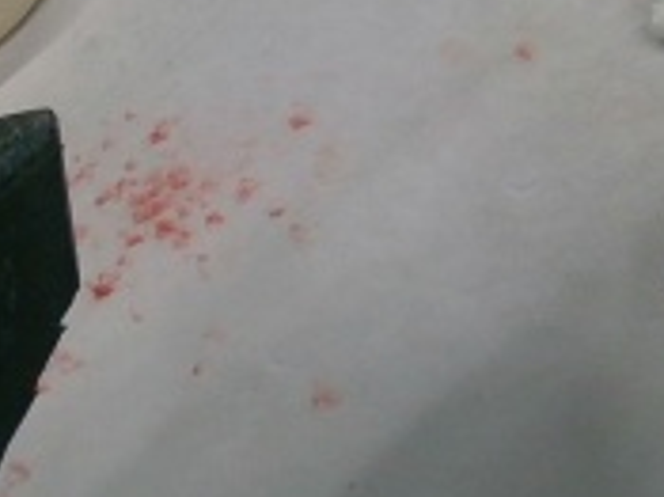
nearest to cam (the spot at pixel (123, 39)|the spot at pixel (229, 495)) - the spot at pixel (229, 495)
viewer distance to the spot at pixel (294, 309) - 14.4cm
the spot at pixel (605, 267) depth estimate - 13.0cm
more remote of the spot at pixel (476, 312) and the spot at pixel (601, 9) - the spot at pixel (601, 9)
